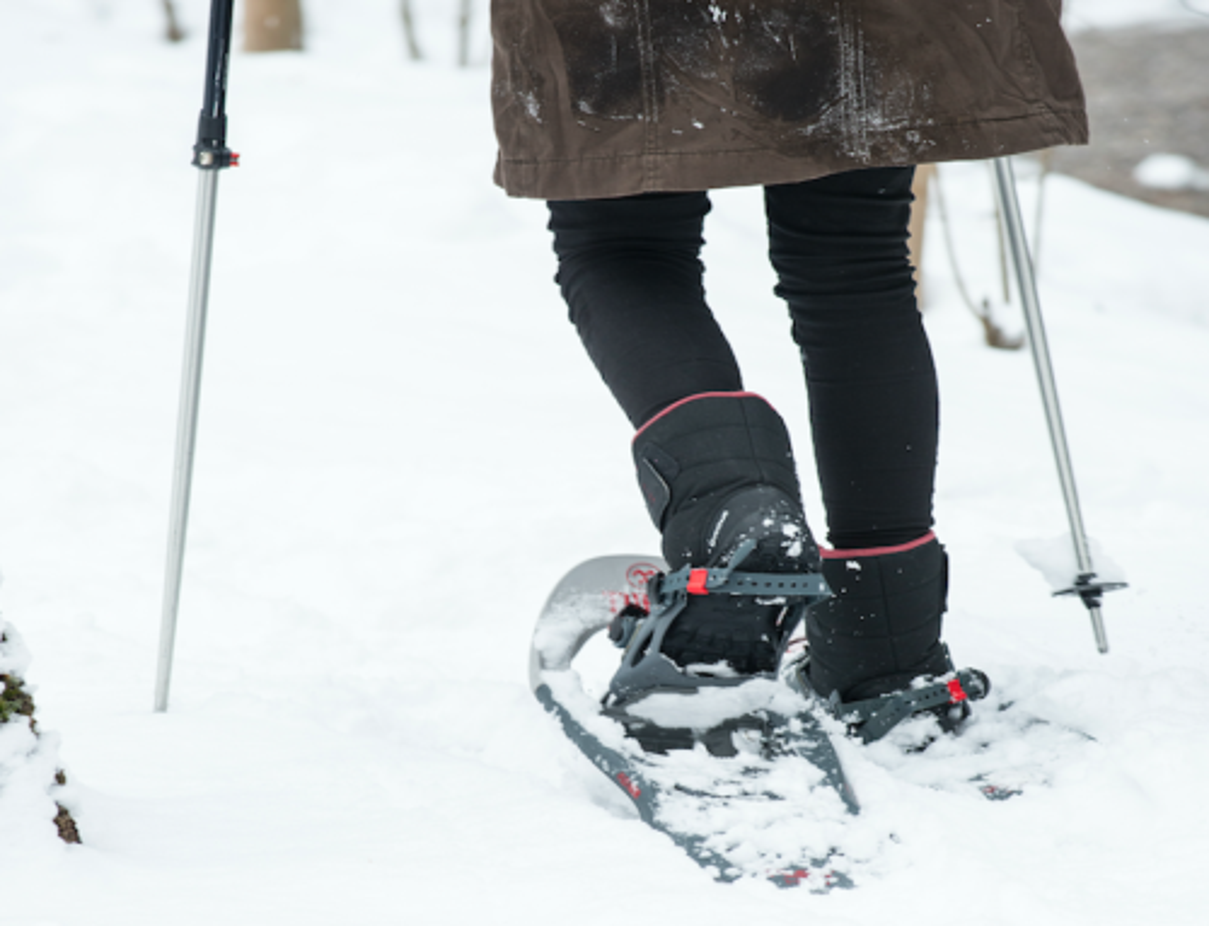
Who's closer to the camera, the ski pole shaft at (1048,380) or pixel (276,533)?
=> the ski pole shaft at (1048,380)
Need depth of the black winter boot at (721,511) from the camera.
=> about 4.8 feet
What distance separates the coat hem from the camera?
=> about 4.8 feet
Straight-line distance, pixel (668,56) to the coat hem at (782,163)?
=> about 0.5 feet
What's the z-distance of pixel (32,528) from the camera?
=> about 7.9 feet
